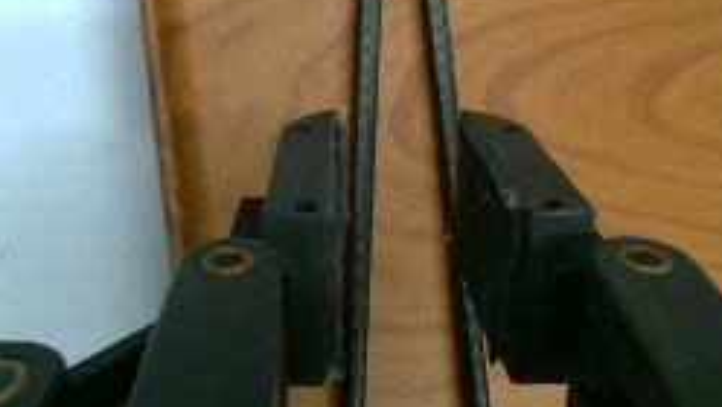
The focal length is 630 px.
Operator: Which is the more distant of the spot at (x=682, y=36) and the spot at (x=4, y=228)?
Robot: The spot at (x=682, y=36)
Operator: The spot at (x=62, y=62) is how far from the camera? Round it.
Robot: 5 inches
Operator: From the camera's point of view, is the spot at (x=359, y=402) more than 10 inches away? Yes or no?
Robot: No
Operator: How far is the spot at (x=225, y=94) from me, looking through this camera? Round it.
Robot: 5 inches
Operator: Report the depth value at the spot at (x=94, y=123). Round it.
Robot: 5 inches
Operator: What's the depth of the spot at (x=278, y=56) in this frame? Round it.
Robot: 5 inches
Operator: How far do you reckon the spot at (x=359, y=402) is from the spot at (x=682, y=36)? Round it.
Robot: 5 inches
